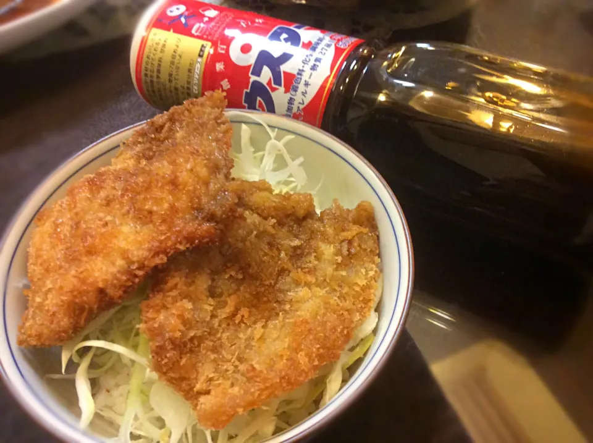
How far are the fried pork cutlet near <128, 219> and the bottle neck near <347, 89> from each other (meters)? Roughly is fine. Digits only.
0.11
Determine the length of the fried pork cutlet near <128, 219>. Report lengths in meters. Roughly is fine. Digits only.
0.10
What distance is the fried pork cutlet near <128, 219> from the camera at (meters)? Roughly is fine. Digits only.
0.23
